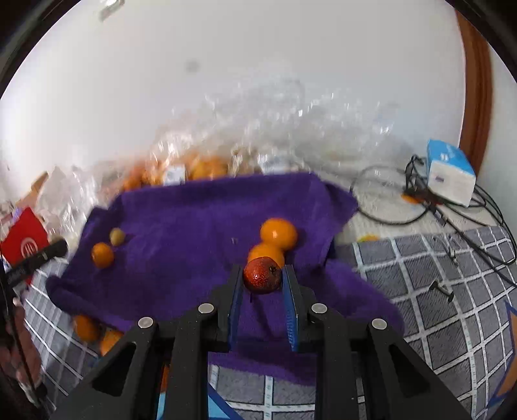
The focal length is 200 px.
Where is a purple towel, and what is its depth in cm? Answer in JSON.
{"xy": [187, 234], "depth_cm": 23.3}
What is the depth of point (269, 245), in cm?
16.8
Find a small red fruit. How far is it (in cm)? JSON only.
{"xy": [262, 273], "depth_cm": 10.7}
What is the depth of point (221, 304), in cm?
8.1
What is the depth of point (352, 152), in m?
0.283
